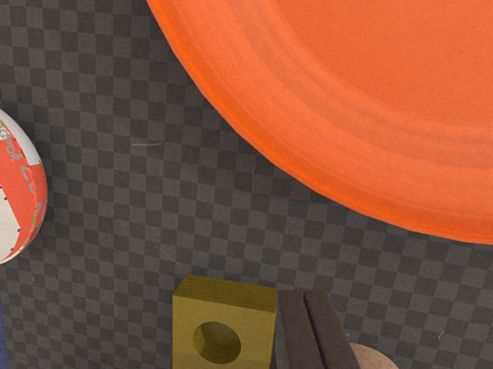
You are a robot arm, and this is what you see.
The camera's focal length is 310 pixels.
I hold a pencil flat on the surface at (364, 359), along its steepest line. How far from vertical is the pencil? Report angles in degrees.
3
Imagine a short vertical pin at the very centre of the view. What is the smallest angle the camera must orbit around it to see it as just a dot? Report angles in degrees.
18
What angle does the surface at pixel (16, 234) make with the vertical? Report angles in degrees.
50
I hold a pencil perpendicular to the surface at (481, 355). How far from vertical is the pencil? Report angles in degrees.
0
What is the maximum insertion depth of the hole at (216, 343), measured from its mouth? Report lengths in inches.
0.5
